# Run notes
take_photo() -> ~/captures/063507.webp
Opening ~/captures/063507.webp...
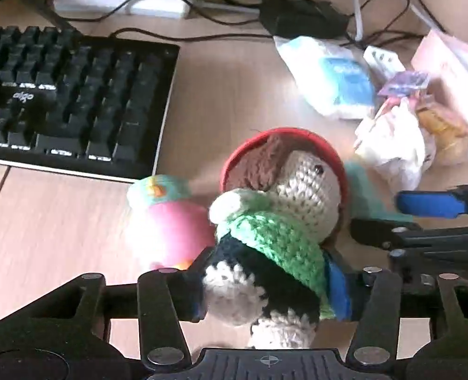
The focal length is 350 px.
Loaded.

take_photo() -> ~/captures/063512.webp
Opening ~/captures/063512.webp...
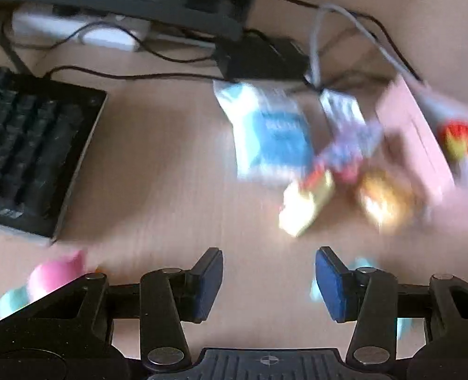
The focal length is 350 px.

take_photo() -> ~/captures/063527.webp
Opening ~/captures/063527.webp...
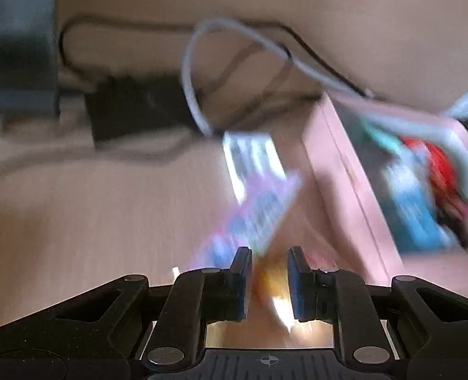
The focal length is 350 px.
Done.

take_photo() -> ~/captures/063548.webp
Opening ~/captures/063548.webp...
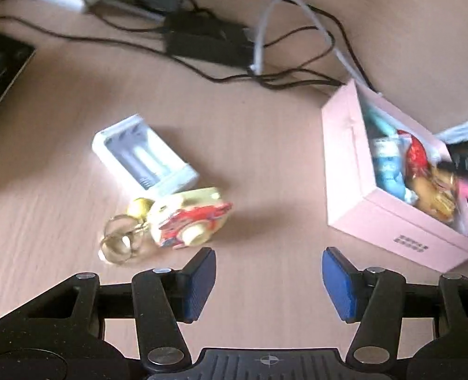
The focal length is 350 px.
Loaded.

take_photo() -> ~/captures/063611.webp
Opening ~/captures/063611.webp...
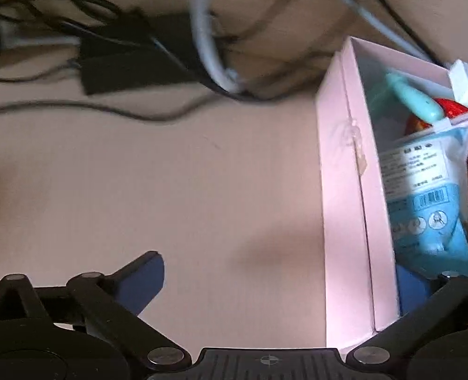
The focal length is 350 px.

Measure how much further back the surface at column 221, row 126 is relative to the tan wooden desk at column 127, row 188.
That's about 40 mm.
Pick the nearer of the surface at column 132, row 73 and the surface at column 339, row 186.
Closer: the surface at column 339, row 186
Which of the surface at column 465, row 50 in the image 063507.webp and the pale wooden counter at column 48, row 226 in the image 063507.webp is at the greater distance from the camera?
I think the surface at column 465, row 50 in the image 063507.webp.
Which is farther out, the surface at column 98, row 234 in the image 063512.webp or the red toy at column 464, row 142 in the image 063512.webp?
The red toy at column 464, row 142 in the image 063512.webp, by depth.
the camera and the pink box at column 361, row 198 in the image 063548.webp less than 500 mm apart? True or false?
true
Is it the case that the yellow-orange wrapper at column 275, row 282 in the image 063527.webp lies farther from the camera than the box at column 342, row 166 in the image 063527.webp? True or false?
false
